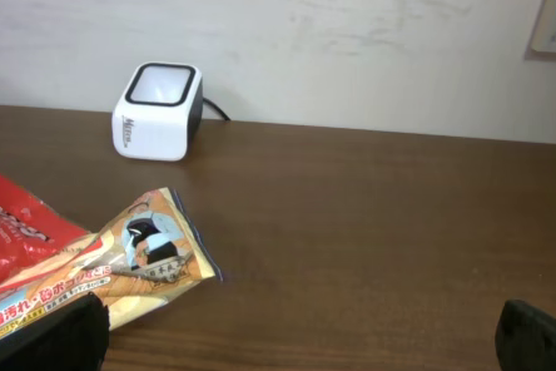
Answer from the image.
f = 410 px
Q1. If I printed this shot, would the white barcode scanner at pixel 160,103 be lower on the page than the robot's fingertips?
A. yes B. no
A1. B

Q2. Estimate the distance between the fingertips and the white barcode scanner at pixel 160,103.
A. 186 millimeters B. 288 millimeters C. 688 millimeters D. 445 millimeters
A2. D

